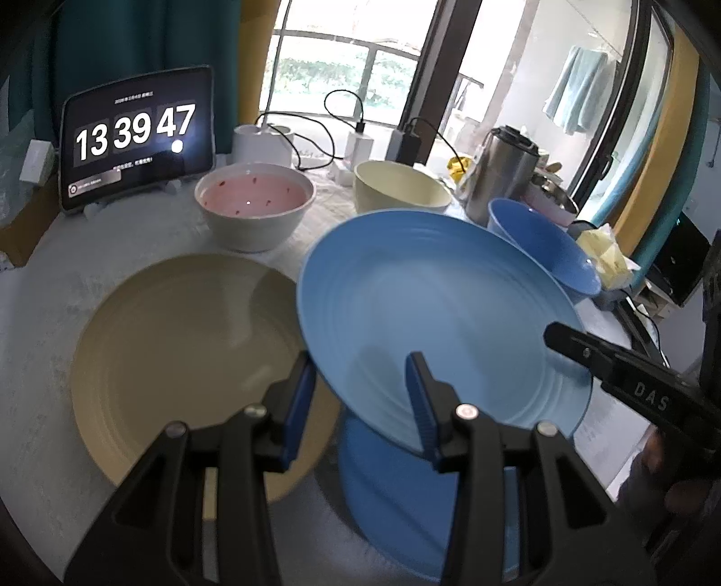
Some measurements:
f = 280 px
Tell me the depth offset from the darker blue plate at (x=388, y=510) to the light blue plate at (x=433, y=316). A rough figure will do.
Along the optical axis, the light blue plate at (x=433, y=316) is offset behind the darker blue plate at (x=388, y=510) by 0.06 m.
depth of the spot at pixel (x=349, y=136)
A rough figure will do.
Relative to the camera, the spot at pixel (x=349, y=136) sits at a depth of 0.36 m.
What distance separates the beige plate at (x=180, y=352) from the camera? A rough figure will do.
The beige plate at (x=180, y=352) appears at a camera distance of 0.16 m.
